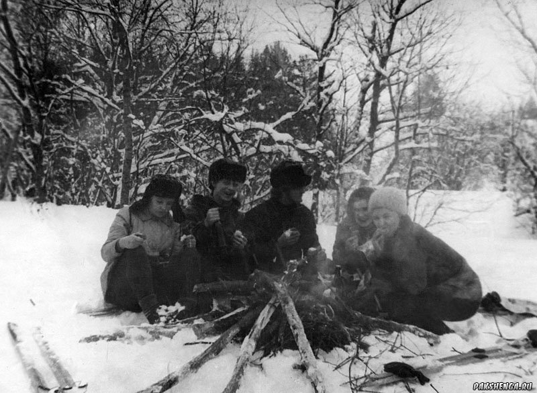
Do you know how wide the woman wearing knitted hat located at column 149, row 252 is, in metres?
0.62 m.
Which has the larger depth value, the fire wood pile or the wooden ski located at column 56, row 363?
The fire wood pile.
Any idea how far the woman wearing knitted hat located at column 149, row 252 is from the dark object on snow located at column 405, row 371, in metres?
1.66 m.
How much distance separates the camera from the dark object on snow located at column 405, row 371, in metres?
1.83 m.
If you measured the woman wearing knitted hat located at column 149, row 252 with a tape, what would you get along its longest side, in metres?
0.93 m.
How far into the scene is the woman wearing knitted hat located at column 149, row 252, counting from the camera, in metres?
2.51 m.
